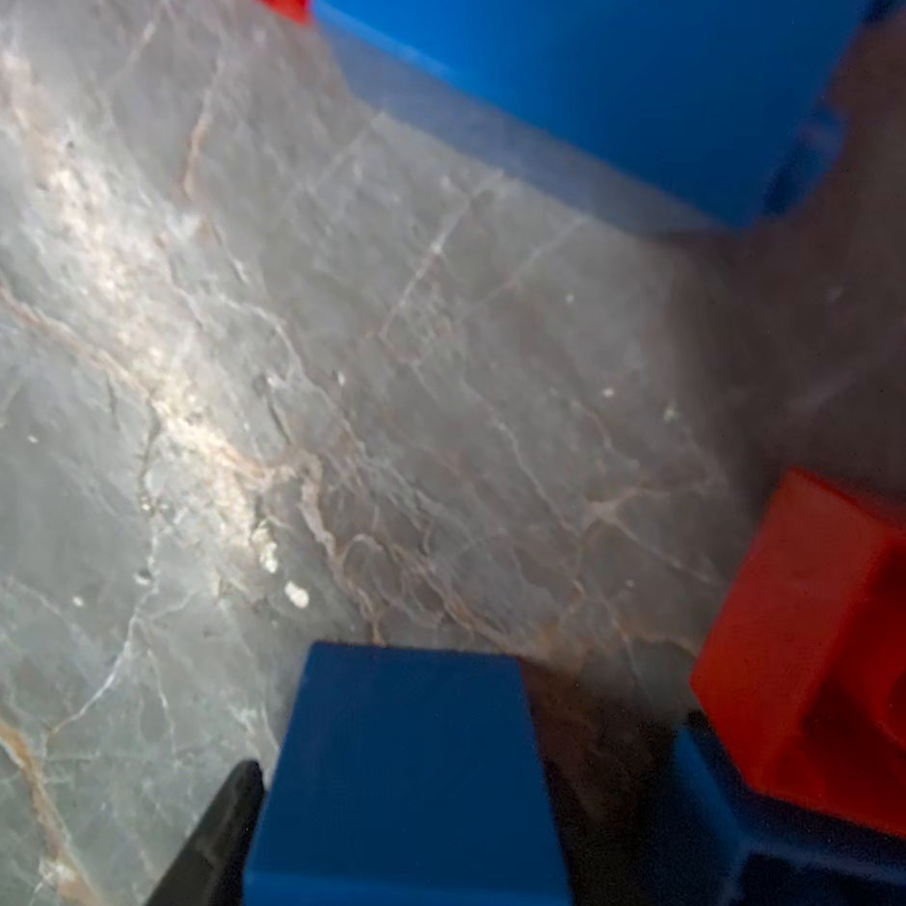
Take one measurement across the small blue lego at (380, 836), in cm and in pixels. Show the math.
Real size ≈ 3.2 cm
Opposite edges: (254, 835), (560, 838)
Apparent size = √((560 - 254)² + (838 - 835)²) = 306 px
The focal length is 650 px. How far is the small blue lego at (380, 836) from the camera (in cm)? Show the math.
Distance = focal length · real size / apparent size = 650 · 3.2 / 306 = 6.8 cm
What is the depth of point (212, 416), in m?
0.09
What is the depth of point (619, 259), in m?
0.08
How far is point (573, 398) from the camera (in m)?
0.09
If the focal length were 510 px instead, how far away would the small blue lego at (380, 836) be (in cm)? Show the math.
Distance = focal length · real size / apparent size = 510 · 3.2 / 306 = 5.3 cm
